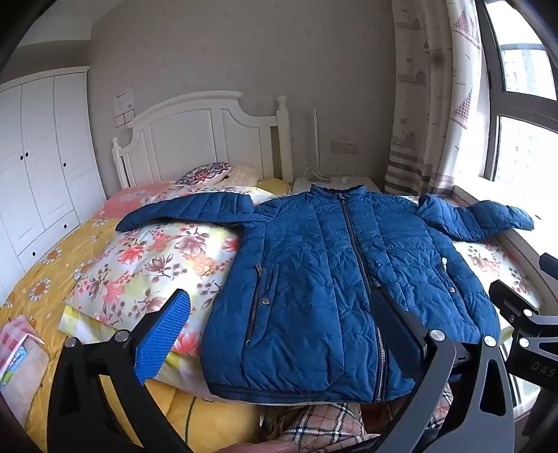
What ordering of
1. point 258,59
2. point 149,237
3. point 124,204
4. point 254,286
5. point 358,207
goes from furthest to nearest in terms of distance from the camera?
point 124,204, point 258,59, point 358,207, point 149,237, point 254,286

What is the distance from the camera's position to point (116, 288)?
35.2 centimetres

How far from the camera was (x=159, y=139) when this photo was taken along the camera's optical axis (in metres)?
1.355

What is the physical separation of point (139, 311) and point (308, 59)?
1.454 metres

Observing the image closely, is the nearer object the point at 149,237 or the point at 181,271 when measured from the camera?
the point at 181,271

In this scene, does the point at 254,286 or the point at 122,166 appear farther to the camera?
the point at 122,166

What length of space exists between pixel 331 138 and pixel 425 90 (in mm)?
687

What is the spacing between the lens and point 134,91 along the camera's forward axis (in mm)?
1180

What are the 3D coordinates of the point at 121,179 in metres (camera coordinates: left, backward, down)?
(1.474, -1.567, -0.475)

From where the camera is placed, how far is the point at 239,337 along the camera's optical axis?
0.917ft

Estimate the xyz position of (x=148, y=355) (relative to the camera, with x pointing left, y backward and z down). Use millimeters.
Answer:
(55, -66, 51)

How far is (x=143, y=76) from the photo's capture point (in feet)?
3.644

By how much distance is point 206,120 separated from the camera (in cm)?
125.9

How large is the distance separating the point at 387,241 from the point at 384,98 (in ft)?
3.787

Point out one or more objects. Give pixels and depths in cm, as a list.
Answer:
- floral quilt [149, 258]: 42.7 cm

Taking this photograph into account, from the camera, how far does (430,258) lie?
37.5 centimetres

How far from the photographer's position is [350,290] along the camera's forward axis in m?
0.334

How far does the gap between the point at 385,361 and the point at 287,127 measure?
129.9cm
